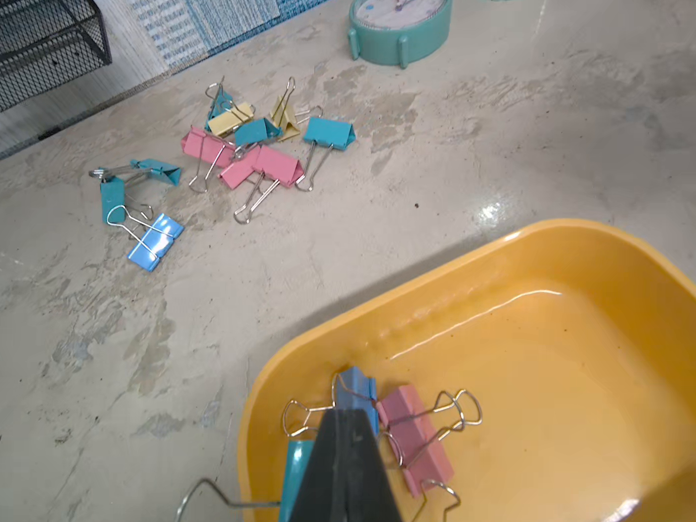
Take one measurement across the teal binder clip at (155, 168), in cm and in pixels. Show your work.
Actual span: about 5.4 cm
Edges: (132, 160), (179, 177)
Apparent span = sqrt((179 - 132)^2 + (177 - 160)^2) = 50 px
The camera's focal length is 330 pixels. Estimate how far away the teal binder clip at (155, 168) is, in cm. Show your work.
Depth = focal length * actual span / apparent span = 330 * 5.4 / 50 = 35.6 cm
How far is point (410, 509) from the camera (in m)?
0.192
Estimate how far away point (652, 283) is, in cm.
18.2
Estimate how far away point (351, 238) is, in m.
0.295
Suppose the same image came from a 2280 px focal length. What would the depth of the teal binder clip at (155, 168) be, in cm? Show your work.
Depth = focal length * actual span / apparent span = 2280 * 5.4 / 50 = 246.2 cm
